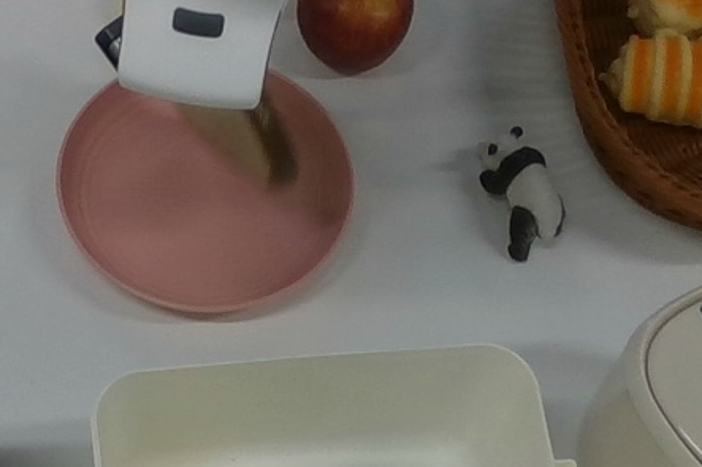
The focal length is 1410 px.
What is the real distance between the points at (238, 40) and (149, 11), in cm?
4.0
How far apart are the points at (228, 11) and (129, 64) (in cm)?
4.8
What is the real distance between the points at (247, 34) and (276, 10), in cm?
1.5
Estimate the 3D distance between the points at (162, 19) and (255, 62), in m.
0.044
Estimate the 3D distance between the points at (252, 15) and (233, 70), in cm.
2.4
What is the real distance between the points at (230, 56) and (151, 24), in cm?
3.6
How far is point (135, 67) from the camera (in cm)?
60.7
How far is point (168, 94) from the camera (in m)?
0.613
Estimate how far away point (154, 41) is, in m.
0.604
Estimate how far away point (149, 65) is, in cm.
60.6
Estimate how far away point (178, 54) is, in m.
0.604
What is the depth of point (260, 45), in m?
0.603
